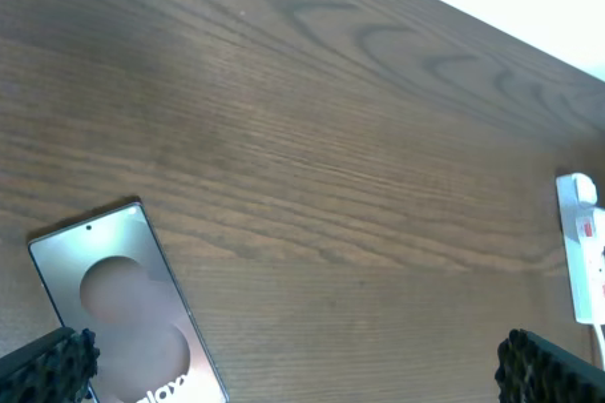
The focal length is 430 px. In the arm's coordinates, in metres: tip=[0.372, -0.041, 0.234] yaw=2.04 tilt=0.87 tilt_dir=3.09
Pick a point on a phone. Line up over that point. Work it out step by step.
Phone: at (128, 314)
Going straight down, the gripper lands at: (116, 330)
Offset right in the image ~ 0.006 m
Offset up in the image ~ 0.010 m
Image right, in the arm's axes = (cos(yaw), sin(yaw)) = (cos(2.04), sin(2.04)) = (-0.452, 0.892)
Image up, in the arm's axes = (-sin(yaw), cos(yaw)) = (-0.892, -0.452)
Move = offset right * image right + offset up * image up = 0.006 * (-0.452, 0.892) + 0.010 * (-0.892, -0.452) = (-0.012, 0.001) m
New position = tip + move = (0.372, -0.041) + (-0.012, 0.001) = (0.360, -0.040) m
Length of the move = sqrt((-0.012)**2 + 0.001**2) = 0.012 m
Already lined up (within 0.02 m)? 0.012 < 0.02, so yes
